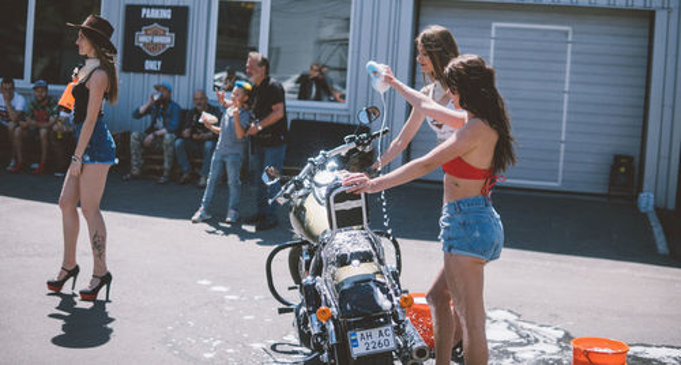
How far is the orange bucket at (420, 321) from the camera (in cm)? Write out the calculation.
Edge pixels: (412, 292), (431, 350)
True size ≈ 38.6 cm
Size in pixels = √((431 - 412)² + (350 - 292)²) = 61 px
Focal length ≈ 750 px
Distance from the camera = focal length · true size / size in pixels = 750 · 38.6 / 61 = 474.6 cm
